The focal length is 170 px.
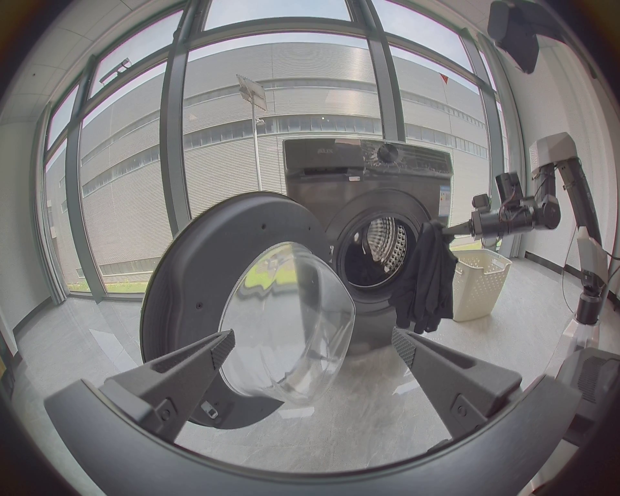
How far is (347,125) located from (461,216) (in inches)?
53.69

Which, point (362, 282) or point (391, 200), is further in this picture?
point (362, 282)

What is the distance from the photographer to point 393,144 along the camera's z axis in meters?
0.422

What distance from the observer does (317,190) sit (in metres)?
0.439

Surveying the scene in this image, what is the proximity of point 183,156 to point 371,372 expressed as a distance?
1615 mm

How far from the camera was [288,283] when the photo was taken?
0.986 ft

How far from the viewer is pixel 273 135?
36.19 inches

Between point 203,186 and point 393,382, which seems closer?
point 393,382

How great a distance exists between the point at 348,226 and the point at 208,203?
95.0 cm

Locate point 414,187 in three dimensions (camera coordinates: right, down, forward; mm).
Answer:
(336, -194, 464)

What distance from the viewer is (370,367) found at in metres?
0.603

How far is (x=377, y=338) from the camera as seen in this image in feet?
2.121

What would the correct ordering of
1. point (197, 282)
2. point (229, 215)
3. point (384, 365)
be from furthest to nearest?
point (384, 365), point (229, 215), point (197, 282)

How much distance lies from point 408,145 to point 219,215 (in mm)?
562

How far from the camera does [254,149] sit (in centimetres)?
94.1

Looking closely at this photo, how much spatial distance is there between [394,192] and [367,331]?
21.11 inches

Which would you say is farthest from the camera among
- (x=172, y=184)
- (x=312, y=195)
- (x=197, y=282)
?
(x=172, y=184)

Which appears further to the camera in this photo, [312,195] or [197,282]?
[312,195]

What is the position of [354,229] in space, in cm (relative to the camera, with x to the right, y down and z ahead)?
(13.6, -5.6, 49.2)

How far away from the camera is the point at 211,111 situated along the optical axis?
0.836 m

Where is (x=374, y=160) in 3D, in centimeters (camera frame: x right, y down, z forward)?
(18.4, -24.7, 42.2)

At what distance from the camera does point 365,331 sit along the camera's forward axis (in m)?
0.622

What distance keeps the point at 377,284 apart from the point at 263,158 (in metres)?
0.958
